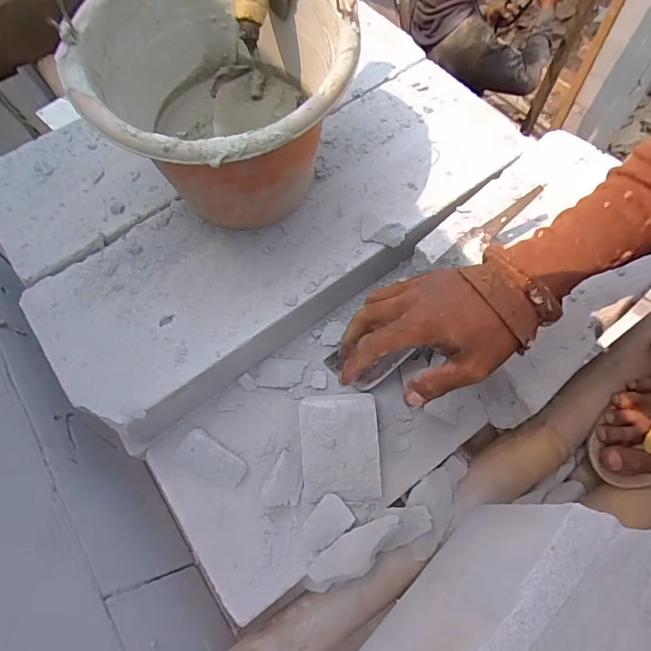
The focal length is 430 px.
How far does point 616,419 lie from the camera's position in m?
0.452

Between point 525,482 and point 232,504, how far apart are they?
12.22 inches

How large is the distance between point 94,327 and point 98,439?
15.5 cm

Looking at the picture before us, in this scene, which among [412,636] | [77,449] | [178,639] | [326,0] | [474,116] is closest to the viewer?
[412,636]

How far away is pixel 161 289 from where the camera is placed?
45.6 centimetres

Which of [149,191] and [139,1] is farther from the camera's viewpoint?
[149,191]

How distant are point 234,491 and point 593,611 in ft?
1.039

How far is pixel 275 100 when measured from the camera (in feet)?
1.457

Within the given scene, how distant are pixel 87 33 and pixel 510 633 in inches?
21.09

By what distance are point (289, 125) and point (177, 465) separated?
34.8 cm

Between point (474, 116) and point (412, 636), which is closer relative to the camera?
point (412, 636)

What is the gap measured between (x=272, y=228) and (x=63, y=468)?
330 millimetres

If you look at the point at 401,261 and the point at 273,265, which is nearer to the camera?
the point at 273,265

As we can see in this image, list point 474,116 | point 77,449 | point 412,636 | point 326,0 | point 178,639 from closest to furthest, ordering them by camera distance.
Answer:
point 412,636 → point 326,0 → point 178,639 → point 77,449 → point 474,116

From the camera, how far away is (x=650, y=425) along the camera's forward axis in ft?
1.416

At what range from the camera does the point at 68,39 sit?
1.120 feet

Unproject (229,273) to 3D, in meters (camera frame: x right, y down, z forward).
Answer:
(-0.105, -0.057, 0.461)

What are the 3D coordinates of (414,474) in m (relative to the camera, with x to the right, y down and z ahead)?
(0.091, 0.152, 0.439)

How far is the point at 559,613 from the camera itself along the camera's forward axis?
230 millimetres

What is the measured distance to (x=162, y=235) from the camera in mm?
482

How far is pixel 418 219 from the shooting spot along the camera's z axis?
0.481 m

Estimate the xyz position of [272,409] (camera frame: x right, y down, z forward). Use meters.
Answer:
(-0.059, 0.092, 0.470)

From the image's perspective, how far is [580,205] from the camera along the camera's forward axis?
299 millimetres
